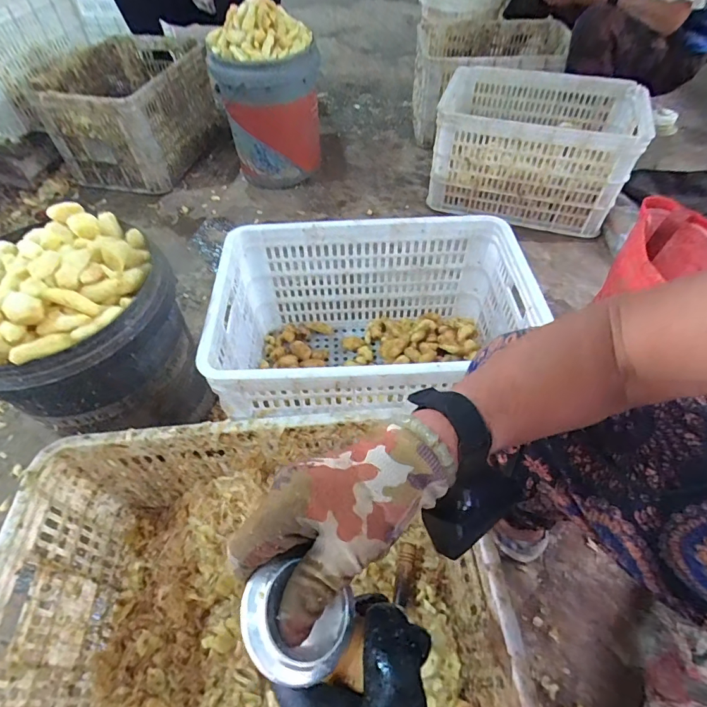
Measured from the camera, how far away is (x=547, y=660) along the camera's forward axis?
599 mm

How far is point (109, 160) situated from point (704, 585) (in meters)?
1.562

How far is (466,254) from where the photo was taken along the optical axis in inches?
33.14

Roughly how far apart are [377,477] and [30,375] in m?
0.487

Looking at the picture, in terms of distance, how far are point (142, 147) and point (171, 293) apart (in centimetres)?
80.4

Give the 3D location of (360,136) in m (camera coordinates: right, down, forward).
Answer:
(0.026, -0.778, 1.495)

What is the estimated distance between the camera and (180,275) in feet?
3.609

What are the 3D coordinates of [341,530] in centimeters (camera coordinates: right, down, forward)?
(-0.6, 9.2, 21.7)

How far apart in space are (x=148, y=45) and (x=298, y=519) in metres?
1.722

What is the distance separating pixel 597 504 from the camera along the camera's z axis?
0.392 metres

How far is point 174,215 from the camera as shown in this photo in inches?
48.62

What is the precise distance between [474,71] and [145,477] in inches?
54.38

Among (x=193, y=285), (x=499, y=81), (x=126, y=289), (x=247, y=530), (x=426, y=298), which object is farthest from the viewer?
(x=499, y=81)

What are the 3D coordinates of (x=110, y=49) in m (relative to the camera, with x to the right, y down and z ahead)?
(-0.787, -0.983, 1.348)

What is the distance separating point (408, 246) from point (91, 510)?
680mm

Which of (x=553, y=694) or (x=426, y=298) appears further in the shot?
(x=426, y=298)

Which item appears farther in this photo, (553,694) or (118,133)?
(118,133)

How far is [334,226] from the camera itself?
0.777 meters

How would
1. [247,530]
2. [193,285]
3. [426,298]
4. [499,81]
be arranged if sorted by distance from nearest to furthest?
[247,530] < [426,298] < [193,285] < [499,81]

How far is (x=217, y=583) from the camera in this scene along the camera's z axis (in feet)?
1.937

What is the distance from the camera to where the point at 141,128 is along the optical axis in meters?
1.141

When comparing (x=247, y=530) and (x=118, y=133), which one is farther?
(x=118, y=133)

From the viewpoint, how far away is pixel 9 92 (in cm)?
116.1
